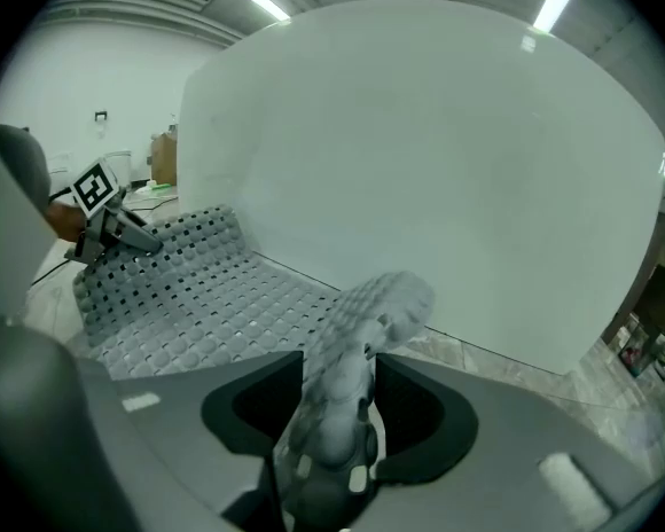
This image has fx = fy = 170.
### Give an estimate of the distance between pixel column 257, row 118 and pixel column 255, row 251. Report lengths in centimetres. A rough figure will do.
30 centimetres

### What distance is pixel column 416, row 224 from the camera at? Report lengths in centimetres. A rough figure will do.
24 centimetres

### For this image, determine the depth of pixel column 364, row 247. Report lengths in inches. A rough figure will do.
11 inches

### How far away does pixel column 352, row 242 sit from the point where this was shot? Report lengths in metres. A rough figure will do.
0.29 metres

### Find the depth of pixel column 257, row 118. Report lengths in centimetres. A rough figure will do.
28 centimetres

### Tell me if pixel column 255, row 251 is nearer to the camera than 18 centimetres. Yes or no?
no

